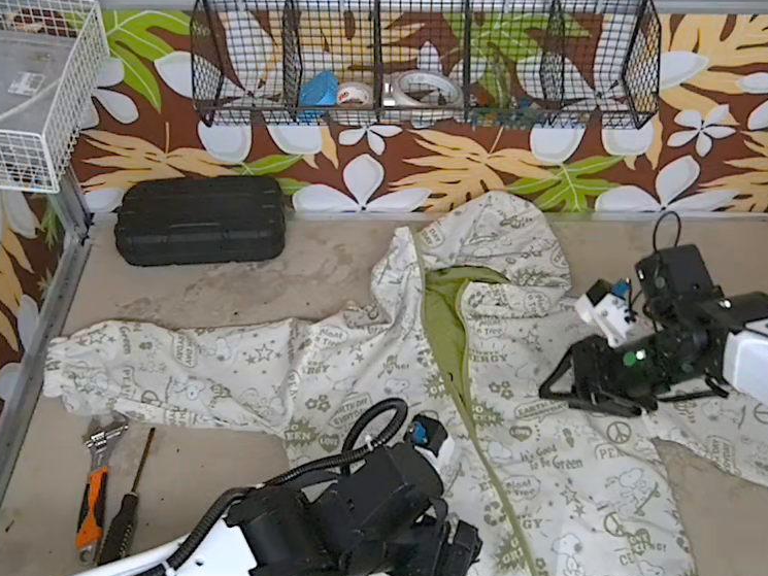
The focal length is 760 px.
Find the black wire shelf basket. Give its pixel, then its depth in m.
(316, 40), 0.977 m
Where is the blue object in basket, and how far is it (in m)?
(324, 90), 0.944 m
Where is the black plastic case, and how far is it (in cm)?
(160, 221), 116.1 cm
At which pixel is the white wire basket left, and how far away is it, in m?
(0, 90), 0.873 m
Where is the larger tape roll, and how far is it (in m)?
(424, 89), 1.002 m
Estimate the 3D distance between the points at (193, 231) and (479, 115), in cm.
46.4
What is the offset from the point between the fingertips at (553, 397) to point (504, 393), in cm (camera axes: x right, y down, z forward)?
-3.5, 1.5, 15.1
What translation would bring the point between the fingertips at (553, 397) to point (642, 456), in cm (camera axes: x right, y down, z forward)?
12.8, 8.6, 7.7
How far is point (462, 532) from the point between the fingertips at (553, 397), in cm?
23.7
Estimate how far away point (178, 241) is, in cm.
112.1
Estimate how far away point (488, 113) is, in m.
0.970
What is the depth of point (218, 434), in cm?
98.2
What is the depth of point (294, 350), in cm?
102.6
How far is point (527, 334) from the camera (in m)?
1.072
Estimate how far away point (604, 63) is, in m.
1.017
